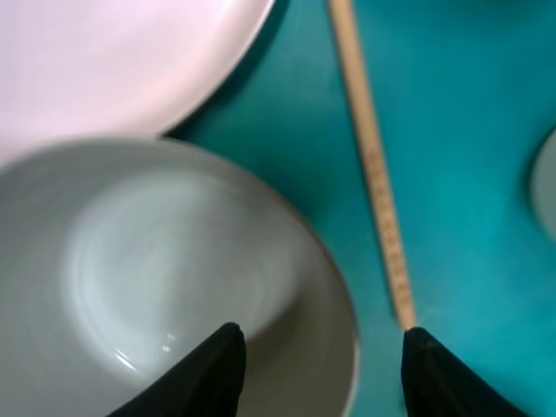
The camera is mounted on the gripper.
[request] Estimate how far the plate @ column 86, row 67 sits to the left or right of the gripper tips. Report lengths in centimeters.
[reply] Looks like 8.1 centimetres left.
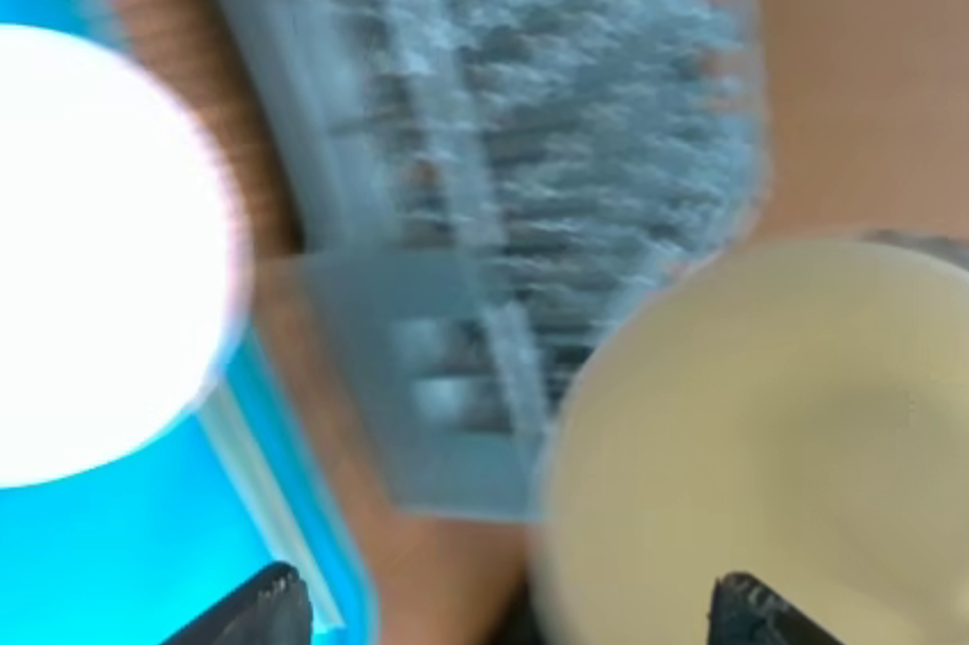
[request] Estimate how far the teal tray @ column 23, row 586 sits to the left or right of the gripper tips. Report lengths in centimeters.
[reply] Looks like 15.9 centimetres left.
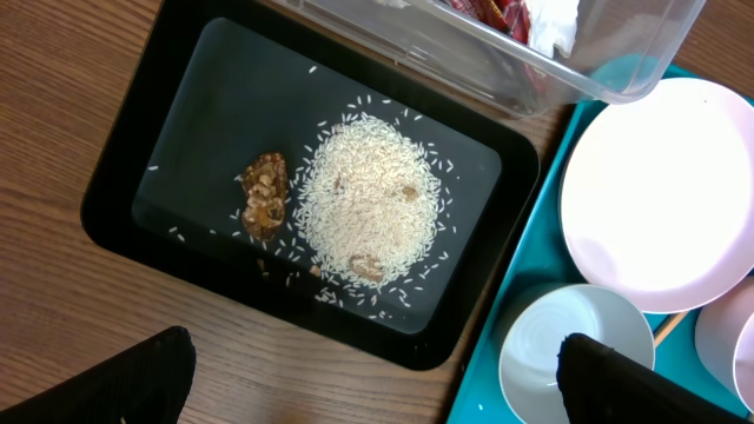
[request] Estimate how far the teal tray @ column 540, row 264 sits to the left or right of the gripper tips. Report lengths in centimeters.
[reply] Looks like 13.5 centimetres right.
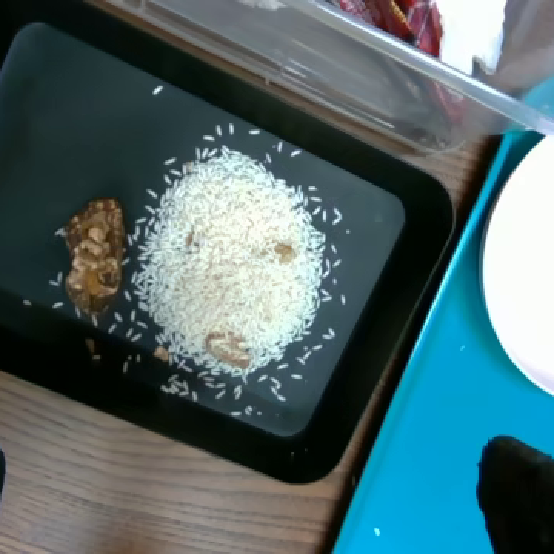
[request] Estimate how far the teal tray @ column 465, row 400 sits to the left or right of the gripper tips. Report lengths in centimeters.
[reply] Looks like 14.4 centimetres right.
